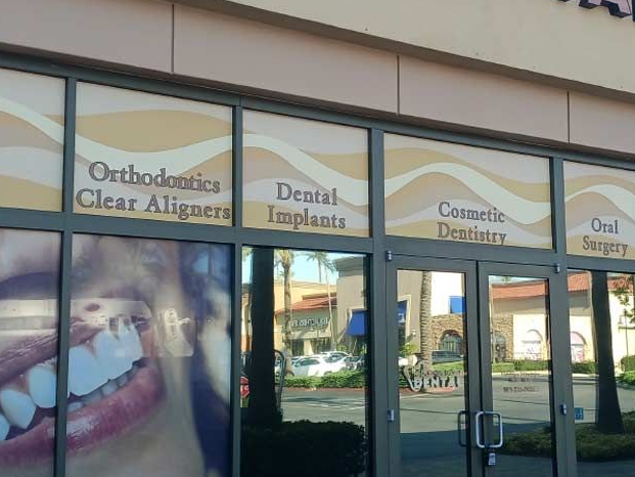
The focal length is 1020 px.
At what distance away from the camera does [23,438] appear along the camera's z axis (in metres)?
6.87

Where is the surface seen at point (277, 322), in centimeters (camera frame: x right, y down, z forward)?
(-30, 65, 794)

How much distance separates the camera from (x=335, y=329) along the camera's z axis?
8.28m

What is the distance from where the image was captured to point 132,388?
7318 mm

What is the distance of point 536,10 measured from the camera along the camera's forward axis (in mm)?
9518

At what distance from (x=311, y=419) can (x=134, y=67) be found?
2.99 meters

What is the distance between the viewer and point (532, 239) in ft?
32.1

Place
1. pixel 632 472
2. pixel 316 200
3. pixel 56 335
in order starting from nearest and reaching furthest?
pixel 56 335 < pixel 316 200 < pixel 632 472

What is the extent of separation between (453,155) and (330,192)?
4.79 feet

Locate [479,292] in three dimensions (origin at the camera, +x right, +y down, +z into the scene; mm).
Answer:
(1472, 488, 9215)

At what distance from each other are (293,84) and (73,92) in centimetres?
176

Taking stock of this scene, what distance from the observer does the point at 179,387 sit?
7497 mm

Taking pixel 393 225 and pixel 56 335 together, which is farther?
pixel 393 225

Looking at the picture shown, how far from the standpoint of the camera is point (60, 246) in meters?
7.14

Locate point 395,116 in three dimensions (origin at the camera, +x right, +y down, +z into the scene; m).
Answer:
(0.67, -1.06, 8.79)

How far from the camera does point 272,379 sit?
784 cm

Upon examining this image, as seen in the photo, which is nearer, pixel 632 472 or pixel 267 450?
pixel 267 450

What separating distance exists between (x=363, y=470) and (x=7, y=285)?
10.5 feet

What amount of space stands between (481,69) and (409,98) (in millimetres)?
900

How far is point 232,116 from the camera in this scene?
7.98 metres

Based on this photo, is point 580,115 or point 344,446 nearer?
point 344,446

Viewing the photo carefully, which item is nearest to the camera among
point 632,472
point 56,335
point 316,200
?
point 56,335

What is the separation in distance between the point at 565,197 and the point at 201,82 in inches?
163
